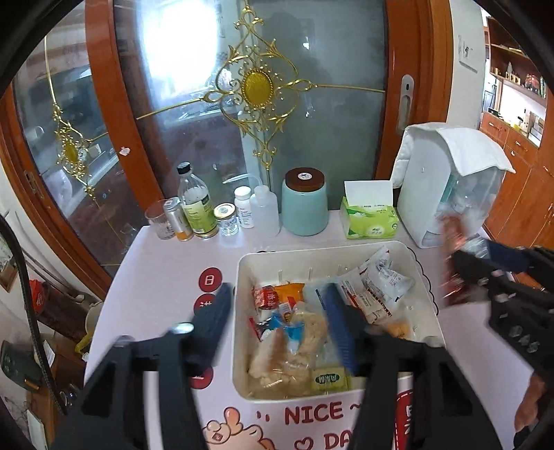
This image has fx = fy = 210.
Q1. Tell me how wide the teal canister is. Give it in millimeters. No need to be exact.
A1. about 101 mm

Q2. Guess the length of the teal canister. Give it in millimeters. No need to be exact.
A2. about 158 mm

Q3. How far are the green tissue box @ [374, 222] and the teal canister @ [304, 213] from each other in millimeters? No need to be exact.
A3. about 161 mm

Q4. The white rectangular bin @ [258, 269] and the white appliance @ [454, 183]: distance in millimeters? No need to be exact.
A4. about 461 mm

